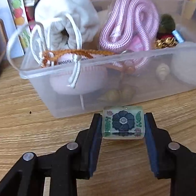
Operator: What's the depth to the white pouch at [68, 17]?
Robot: Around 4.0 inches.
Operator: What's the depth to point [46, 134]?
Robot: Around 6.1 inches.
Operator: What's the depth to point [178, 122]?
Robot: Around 5.8 inches.
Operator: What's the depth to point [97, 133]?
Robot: Around 3.9 inches.
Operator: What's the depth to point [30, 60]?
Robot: Around 4.7 inches.
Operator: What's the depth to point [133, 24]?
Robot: Around 6.4 inches.
